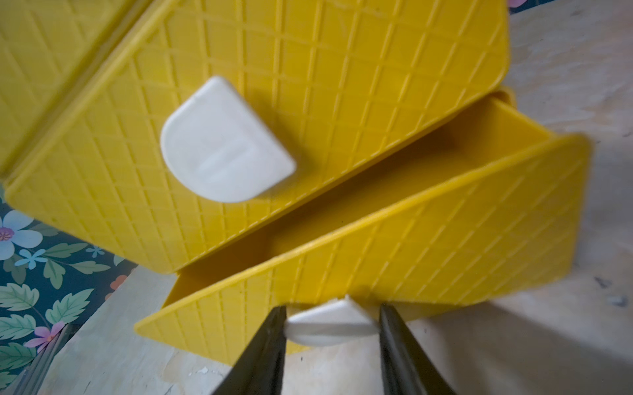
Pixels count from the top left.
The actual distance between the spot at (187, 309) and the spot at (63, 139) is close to 71mm.
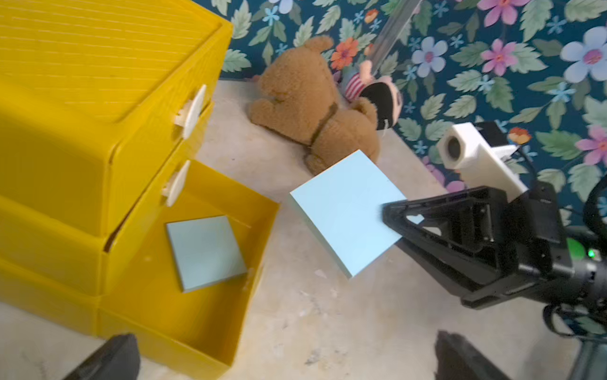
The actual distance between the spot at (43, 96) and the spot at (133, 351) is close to 122mm.
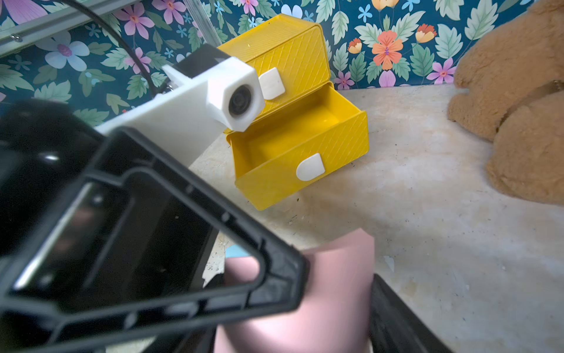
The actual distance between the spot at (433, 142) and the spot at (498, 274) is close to 206mm.
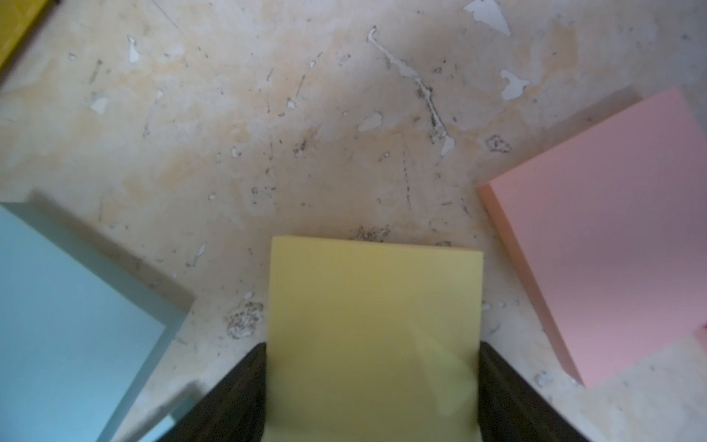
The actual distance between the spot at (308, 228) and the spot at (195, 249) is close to 45mm.
